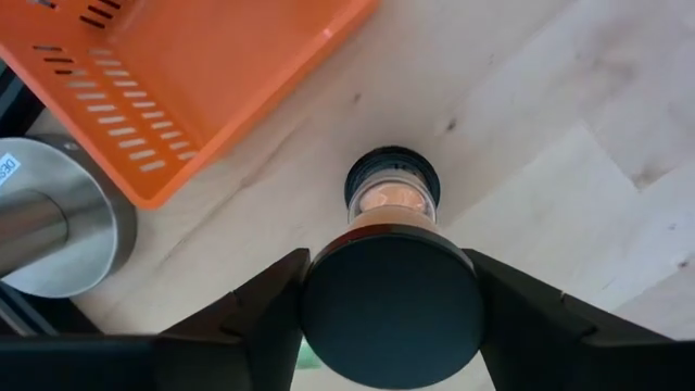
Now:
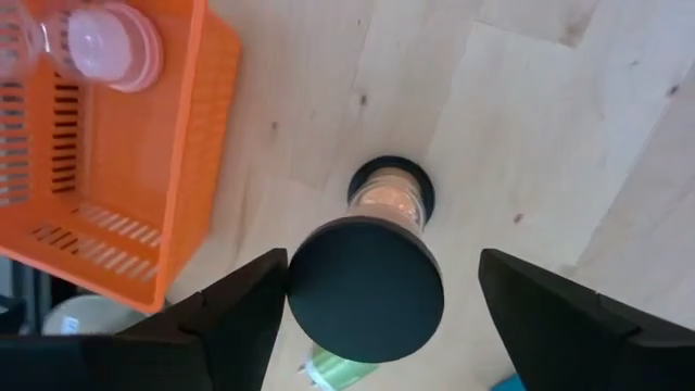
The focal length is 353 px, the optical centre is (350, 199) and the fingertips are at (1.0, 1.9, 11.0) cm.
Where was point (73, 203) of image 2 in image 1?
[93, 42]
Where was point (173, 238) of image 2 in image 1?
[209, 157]
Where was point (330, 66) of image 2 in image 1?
[442, 80]
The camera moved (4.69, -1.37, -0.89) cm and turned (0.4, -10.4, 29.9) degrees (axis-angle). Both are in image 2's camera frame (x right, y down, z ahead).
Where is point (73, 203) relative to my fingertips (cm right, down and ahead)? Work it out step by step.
In image 1: (93, 42)
Lens distortion: small
Without the rotation = (93, 42) rotated by (-0.4, 10.4, -29.9) degrees = (142, 179)
Parallax in x = 142 - 73 = 69 px
Pixels from centre = 142 - 350 = -208 px
Depth = (focal length × move right - pixels from centre × move ahead) / parallax = (353 × 4.69 - (-208) × (-0.89)) / 69 = (1655.57 - 185.12) / 69 = 1470.45 / 69 = 21.3 cm
Right of the camera ≈ -16.9 cm
Down from the camera ≈ 0.3 cm
Offset = (right, down, depth) - fingertips = (-16.9, 0.3, 21.3) - (1.0, 1.9, 11.0) = (-17.9, -1.6, 10.3) cm
If I closed now, would that point be between the fingertips? no
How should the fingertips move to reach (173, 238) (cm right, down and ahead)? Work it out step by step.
In image 1: (209, 157)
Lens distortion: small
Without the rotation = (209, 157) rotated by (-0.4, 10.4, -29.9) degrees = (275, 218)
Parallax in x = 275 - 173 = 102 px
Pixels from centre = 275 - 350 = -75 px
Depth = (focal length × move right - pixels from centre × move ahead) / parallax = (353 × 4.69 - (-75) × (-0.89)) / 102 = (1655.57 - 66.75) / 102 = 1588.82 / 102 = 15.6 cm
Right of the camera = (x - centre x) × depth / focal length = (173 - 350) × 15.6 / 353 = -7.8 cm
Down from the camera = (y - centre y) × depth / focal length = (238 - 199) × 15.6 / 353 = 1.7 cm
Offset = (right, down, depth) - fingertips = (-7.8, 1.7, 15.6) - (1.0, 1.9, 11.0) = (-8.8, -0.2, 4.6) cm
If I closed now, would that point be between the fingertips? no
